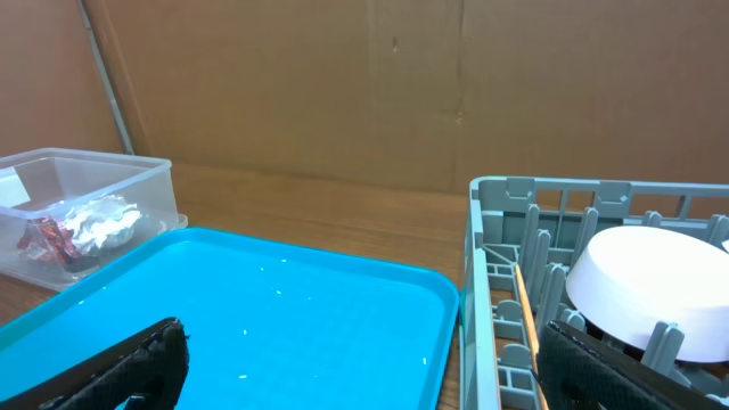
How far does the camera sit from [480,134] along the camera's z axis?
22.79 inches

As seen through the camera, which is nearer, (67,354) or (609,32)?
(67,354)

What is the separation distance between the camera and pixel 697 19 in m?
0.43

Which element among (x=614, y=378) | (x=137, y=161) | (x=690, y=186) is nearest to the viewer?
(x=614, y=378)

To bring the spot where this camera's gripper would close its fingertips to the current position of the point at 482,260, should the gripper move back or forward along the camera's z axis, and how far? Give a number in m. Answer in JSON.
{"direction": "forward", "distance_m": 0.176}

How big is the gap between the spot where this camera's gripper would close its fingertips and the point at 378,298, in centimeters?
30.3

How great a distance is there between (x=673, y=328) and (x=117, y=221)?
552mm

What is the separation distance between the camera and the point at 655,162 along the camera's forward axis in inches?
19.80

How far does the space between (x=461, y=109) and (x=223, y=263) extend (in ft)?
1.35

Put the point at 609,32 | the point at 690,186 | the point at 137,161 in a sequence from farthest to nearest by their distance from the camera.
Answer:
the point at 137,161 → the point at 609,32 → the point at 690,186

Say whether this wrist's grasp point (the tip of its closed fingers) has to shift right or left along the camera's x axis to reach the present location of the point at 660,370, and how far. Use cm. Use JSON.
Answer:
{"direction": "right", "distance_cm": 18.5}

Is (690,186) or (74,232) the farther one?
(74,232)

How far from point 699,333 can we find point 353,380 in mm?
242

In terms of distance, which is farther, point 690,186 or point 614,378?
point 690,186

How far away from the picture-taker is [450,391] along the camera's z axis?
29.0cm

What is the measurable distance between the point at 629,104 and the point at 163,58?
2.843ft

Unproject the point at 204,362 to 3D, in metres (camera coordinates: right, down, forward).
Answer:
(-0.138, 0.140, 0.322)

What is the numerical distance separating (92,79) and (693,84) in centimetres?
120.4

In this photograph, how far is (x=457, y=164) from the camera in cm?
61.3

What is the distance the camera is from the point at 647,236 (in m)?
0.30

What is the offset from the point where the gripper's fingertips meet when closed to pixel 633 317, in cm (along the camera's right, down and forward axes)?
(19.1, 4.5, 16.2)

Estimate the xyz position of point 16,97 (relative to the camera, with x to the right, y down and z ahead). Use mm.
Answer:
(-748, -230, 795)

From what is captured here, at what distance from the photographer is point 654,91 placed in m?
0.47

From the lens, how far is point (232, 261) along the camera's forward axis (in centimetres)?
47.1

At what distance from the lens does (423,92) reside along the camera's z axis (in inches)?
23.06

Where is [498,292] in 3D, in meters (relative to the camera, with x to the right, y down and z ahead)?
(0.146, 0.094, 0.392)

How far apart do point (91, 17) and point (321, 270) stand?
2.877ft
